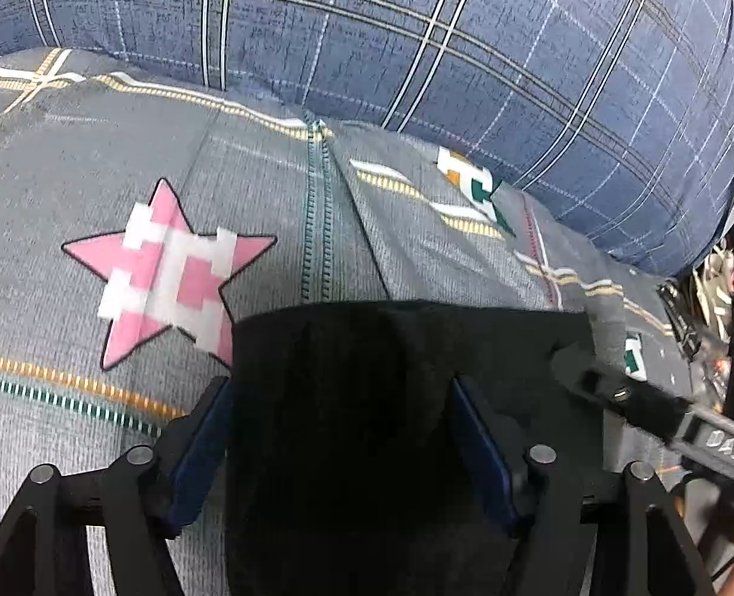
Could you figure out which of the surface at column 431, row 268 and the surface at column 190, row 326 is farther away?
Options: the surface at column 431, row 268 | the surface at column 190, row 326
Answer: the surface at column 431, row 268
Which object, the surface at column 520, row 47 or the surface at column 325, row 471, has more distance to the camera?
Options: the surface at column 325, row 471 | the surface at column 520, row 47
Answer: the surface at column 520, row 47
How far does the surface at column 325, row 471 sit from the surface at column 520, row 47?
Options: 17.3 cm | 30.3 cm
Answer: 30.3 cm
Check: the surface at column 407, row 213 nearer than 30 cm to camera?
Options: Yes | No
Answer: Yes
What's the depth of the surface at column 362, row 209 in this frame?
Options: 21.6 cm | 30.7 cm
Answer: 21.6 cm
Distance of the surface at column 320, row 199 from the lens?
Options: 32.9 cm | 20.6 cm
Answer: 20.6 cm
